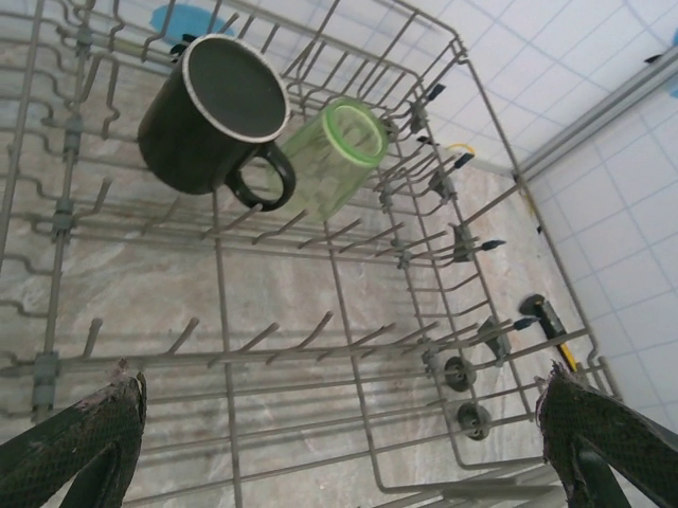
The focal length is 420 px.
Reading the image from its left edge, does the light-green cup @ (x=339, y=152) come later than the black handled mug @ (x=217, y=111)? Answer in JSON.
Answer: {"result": "yes"}
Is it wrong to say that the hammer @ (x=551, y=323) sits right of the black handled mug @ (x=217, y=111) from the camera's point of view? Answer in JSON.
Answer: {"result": "no"}
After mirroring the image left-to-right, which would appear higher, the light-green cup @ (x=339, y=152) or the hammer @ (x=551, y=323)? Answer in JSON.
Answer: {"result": "the light-green cup"}
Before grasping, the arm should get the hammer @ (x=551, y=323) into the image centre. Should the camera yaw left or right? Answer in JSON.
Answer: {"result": "right"}
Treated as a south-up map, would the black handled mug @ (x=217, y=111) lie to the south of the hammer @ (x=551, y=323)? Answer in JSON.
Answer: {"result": "yes"}
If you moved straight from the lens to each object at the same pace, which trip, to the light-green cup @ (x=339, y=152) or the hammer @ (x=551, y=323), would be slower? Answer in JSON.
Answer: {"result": "the hammer"}
